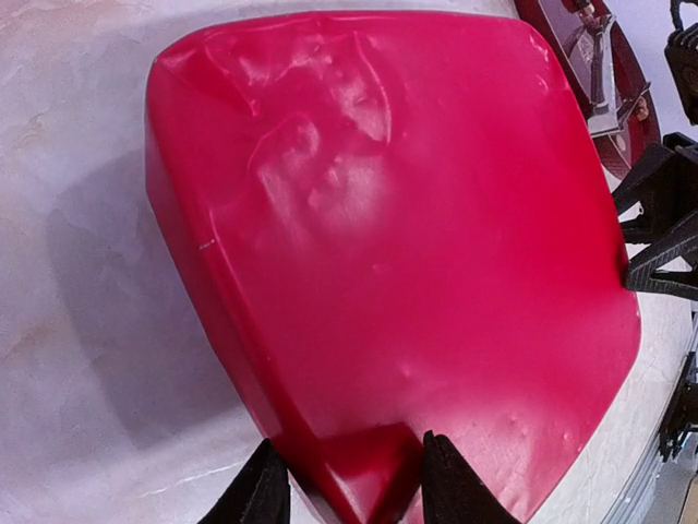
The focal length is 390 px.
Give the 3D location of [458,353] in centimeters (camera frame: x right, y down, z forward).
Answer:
(2.9, 2.4, 9.7)

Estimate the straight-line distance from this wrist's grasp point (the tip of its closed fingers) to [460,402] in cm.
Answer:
3.1

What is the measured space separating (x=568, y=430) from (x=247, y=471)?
0.388 feet

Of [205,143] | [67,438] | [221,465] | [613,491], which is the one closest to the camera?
[205,143]

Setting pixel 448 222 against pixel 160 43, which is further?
pixel 160 43

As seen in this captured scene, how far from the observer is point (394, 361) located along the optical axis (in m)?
0.086

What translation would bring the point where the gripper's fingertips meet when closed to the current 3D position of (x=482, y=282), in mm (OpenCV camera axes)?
(36, -45, 10)

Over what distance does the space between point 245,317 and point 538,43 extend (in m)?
0.173

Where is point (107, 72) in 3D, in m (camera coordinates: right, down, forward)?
(-0.093, -0.073, 0.115)

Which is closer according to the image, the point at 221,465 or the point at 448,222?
the point at 448,222

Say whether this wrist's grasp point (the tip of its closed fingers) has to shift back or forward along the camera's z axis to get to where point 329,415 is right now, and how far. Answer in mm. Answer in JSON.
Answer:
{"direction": "back", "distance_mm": 17}

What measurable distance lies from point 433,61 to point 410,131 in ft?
0.099

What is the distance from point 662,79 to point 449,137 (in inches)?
25.36

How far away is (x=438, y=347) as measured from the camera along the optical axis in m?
0.094

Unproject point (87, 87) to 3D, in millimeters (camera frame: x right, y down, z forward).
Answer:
(-99, -66, 112)

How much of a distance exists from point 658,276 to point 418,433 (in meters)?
0.163

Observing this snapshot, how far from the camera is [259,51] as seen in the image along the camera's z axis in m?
0.078

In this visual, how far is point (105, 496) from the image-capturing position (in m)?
0.100

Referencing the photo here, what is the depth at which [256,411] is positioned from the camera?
8.8cm

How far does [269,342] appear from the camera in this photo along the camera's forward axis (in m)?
0.073

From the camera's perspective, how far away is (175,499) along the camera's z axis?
11.3cm

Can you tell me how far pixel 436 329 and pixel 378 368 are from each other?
1.9 cm

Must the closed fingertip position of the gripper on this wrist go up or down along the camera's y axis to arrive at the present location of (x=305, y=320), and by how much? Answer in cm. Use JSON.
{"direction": "up", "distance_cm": 3.9}

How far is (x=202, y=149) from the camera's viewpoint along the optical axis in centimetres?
7.0

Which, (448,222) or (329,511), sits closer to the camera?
(329,511)

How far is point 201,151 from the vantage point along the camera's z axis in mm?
70

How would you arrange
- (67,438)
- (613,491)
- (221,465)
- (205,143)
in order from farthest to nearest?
(613,491) > (221,465) > (67,438) > (205,143)
